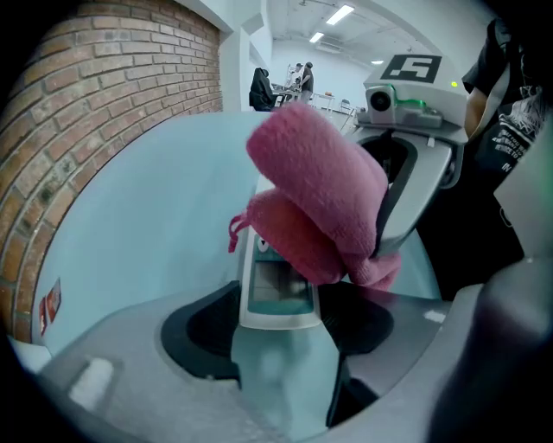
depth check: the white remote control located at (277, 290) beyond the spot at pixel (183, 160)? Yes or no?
no
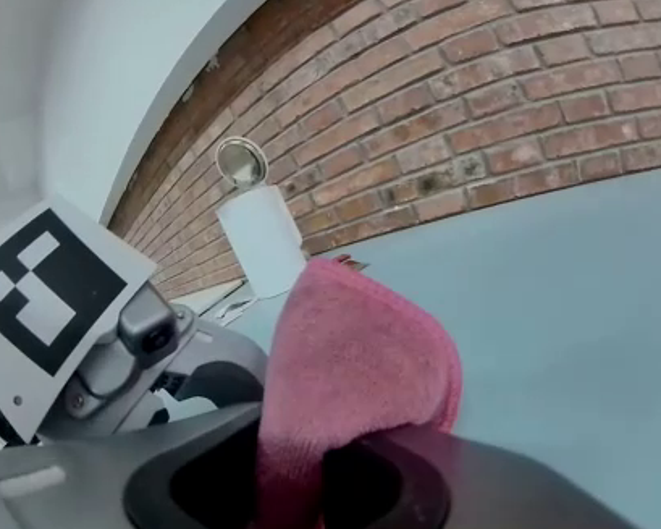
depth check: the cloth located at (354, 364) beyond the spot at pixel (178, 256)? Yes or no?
no
